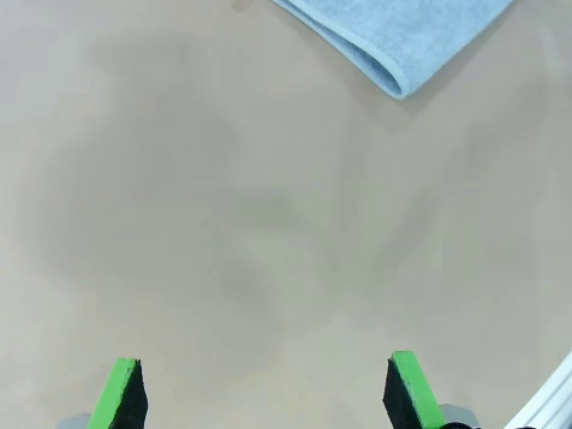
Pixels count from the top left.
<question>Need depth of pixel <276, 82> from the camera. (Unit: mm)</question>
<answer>305 millimetres</answer>
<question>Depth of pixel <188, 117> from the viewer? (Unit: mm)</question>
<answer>303 millimetres</answer>
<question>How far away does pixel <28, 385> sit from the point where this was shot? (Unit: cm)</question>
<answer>29.4 centimetres</answer>
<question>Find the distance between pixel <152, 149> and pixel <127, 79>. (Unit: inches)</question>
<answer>2.3 inches</answer>
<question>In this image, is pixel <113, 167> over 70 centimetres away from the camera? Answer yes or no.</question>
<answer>No</answer>
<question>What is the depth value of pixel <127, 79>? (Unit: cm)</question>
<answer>30.1 centimetres</answer>
